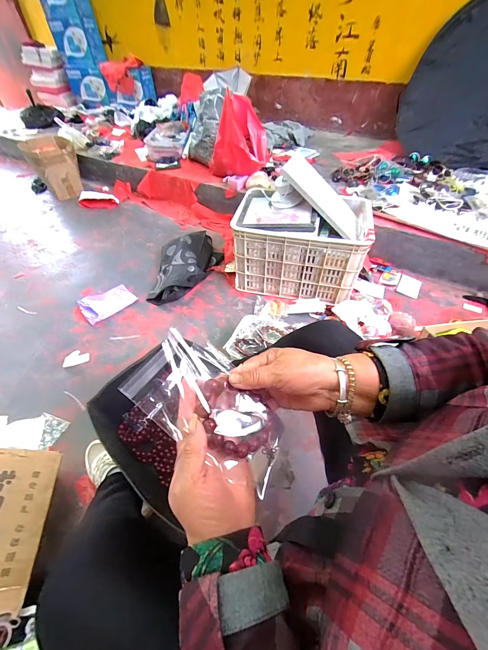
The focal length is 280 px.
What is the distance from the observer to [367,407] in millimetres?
300

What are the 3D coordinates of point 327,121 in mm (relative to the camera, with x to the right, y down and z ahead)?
(632, -1538, 2098)

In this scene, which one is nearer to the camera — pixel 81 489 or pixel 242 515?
pixel 242 515

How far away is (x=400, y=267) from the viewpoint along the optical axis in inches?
50.34

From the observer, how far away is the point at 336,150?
6.235 feet

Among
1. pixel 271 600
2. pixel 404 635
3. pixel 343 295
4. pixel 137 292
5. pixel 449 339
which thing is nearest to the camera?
pixel 404 635

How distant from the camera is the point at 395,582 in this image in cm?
17.1

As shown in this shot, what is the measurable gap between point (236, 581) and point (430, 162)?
208.4cm

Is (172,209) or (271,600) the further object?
(172,209)

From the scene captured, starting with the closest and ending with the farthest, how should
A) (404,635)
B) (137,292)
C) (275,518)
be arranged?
1. (404,635)
2. (275,518)
3. (137,292)

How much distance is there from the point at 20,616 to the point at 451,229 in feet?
5.659

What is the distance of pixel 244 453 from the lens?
28.0 cm

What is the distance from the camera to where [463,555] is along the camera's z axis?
0.149m

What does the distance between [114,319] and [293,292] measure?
0.745 metres

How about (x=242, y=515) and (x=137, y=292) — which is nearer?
(x=242, y=515)

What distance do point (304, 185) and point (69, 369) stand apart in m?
1.097

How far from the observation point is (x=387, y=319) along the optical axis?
1059 mm

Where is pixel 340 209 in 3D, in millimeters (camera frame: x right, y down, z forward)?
(397, -475, 1149)

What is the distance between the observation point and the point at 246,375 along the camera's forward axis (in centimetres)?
30.1

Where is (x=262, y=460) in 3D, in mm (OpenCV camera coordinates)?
(19, 140, 288)

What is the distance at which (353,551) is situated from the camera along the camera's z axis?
0.726 feet

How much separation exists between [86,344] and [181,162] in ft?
4.506

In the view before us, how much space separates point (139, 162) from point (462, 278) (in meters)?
1.931
